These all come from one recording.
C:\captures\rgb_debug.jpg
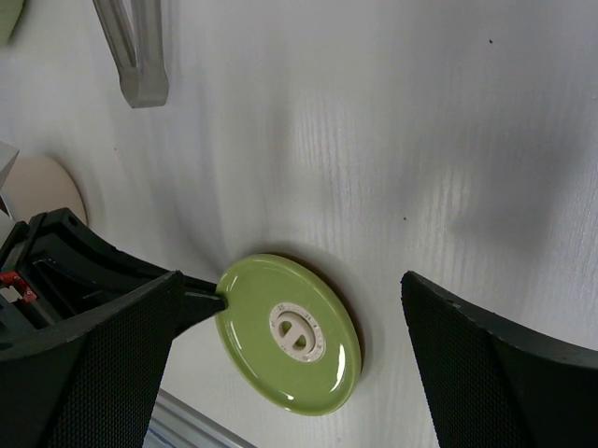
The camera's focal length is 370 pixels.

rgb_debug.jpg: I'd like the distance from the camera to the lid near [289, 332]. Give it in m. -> 0.242m
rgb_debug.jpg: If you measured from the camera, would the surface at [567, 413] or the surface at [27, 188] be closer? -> The surface at [567, 413]
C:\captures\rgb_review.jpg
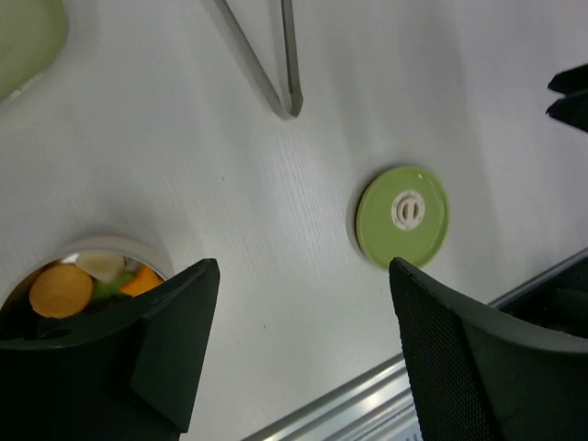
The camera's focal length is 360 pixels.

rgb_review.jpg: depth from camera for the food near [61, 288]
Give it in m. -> 0.254m
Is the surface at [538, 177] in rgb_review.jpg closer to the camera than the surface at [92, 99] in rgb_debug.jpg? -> No
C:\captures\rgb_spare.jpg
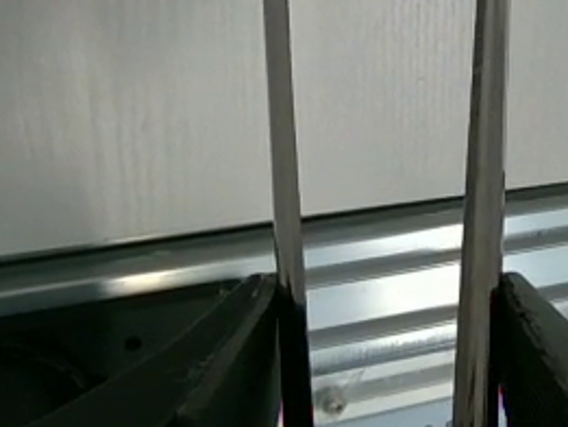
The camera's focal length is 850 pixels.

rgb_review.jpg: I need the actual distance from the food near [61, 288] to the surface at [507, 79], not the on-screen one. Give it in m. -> 0.503m
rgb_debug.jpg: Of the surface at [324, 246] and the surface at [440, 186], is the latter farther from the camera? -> No
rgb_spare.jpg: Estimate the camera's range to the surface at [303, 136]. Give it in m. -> 0.328m
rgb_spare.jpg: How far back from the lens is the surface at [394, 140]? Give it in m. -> 0.338m
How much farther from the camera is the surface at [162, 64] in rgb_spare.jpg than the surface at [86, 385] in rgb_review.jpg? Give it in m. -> 0.240m
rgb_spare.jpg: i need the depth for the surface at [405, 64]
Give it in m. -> 0.325m
